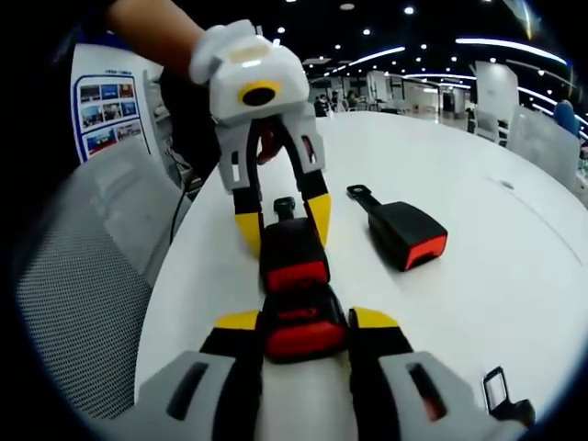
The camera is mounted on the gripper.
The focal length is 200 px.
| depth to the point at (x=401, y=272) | 14 cm |
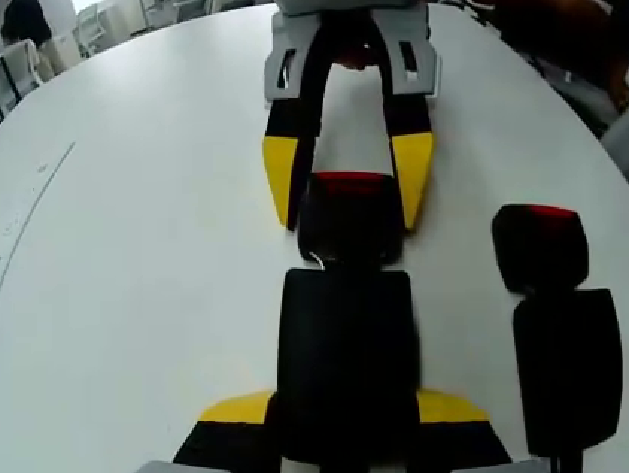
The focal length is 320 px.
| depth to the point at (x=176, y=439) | 11 cm |
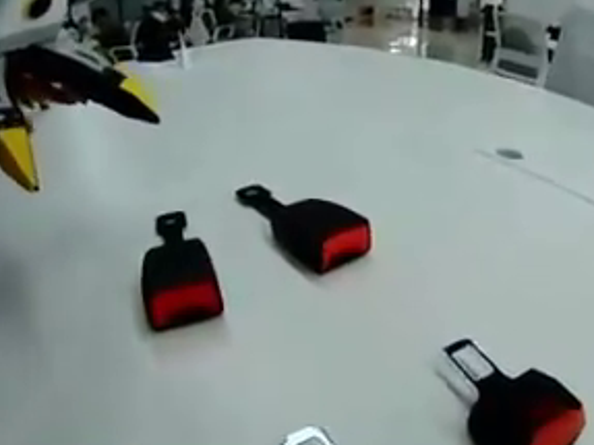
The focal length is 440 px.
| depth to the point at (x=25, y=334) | 26 cm |
